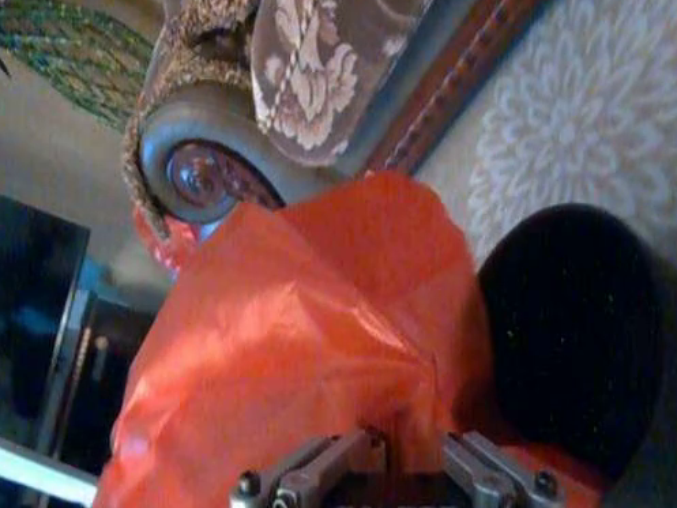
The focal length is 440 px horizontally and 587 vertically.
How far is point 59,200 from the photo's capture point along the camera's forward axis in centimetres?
217.1

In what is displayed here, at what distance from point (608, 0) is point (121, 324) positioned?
6.959 ft

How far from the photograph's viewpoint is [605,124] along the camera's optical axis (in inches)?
26.39

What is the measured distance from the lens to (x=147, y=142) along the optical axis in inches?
37.07

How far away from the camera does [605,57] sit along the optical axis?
0.694 metres

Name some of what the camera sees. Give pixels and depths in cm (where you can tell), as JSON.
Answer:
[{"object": "trash bin", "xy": [613, 364], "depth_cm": 50.4}, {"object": "garbage bag", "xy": [288, 350]}]

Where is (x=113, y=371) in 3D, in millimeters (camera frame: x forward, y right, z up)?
(2068, -1031, -406)

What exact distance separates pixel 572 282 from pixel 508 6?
1.443 ft

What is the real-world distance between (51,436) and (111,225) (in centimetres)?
78.1

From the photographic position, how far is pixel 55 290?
6.941 ft

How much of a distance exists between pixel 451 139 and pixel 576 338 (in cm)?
55.5

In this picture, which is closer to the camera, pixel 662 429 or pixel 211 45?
pixel 662 429

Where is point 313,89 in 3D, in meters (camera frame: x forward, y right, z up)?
(0.779, -0.041, 0.213)

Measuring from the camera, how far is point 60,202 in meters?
2.173

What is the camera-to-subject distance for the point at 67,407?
2015mm

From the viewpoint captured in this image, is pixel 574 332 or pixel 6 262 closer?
pixel 574 332

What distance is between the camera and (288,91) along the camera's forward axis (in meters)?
0.792

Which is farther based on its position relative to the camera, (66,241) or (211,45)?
(66,241)
